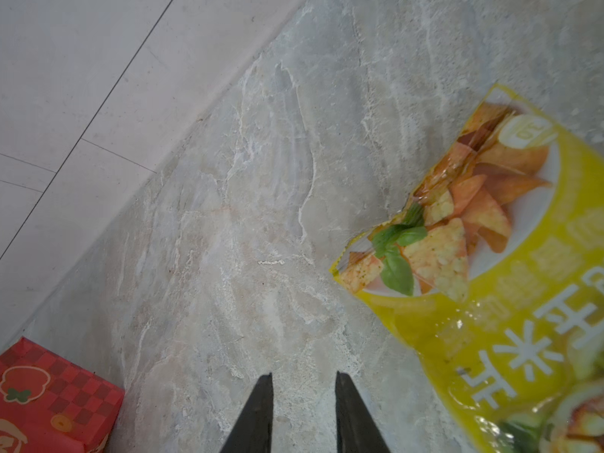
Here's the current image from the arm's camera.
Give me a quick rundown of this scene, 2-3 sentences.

A yellow snack bag with pictures of triangular chips and green leaves lies on a grey marbled surface at the right. A red checkered item with cartoon pictures is partly visible at the lower left, and a pale tiled area runs across the upper left. Two dark gripper fingertips poke in at the bottom edge.

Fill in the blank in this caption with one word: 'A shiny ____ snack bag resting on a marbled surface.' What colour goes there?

Yellow

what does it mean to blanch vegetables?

Boil briefly, then chill in ice water

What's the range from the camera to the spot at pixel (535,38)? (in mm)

About 152 mm.

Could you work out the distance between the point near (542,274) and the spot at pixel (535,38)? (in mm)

About 140 mm.

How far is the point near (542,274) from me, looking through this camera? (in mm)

About 95 mm.

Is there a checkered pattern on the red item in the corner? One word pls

Yes

